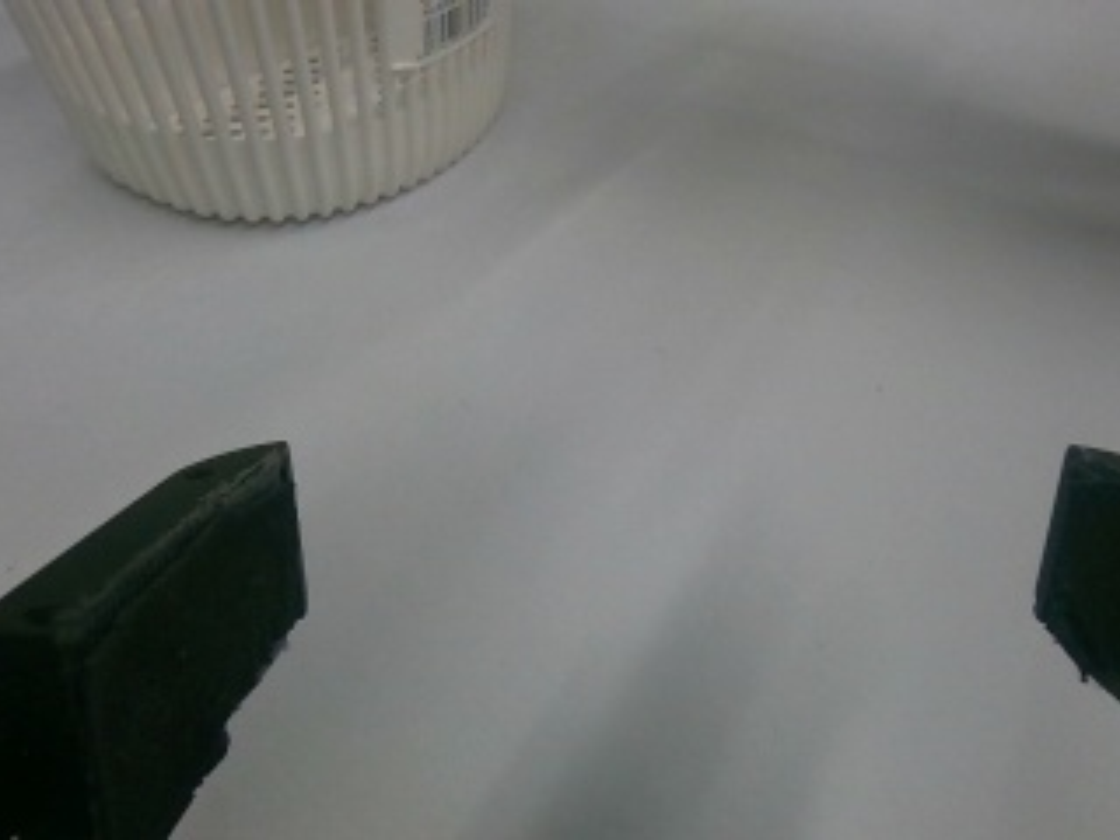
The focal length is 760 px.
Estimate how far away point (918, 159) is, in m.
0.31
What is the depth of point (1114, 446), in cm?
22.4
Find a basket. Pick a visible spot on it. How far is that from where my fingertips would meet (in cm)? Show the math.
Where the fingertips would meet: pixel (667, 470), depth ≈ 11.4 cm
Basket: pixel (260, 110), depth ≈ 21.5 cm
Forward = object depth - fingertip depth = 21.5 - 11.4 = 10.1 cm
Right of the fingertips ≈ -10.7 cm
Down from the fingertips ≈ -9.6 cm
Distance = √(forward² + right² + down²) = √(10.1² + (-10.7)² + (-9.6)²) = 17.6 cm
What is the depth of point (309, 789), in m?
0.14
